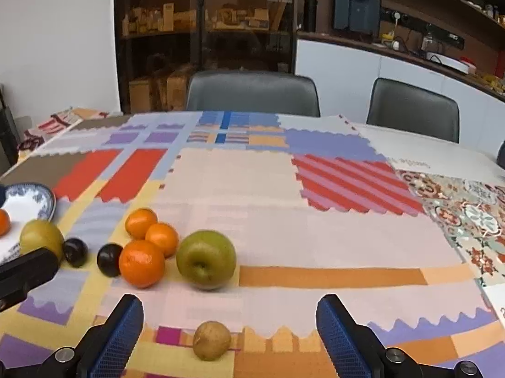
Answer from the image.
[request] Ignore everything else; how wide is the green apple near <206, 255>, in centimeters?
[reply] Approximately 4.7 centimeters.
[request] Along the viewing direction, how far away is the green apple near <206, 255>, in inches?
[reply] Approximately 8.3 inches.
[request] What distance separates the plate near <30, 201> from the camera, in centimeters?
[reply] Approximately 32.9 centimeters.
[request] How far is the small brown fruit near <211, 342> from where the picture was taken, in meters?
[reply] Approximately 0.170 meters.
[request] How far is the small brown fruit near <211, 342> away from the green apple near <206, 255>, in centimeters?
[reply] Approximately 6.6 centimeters.
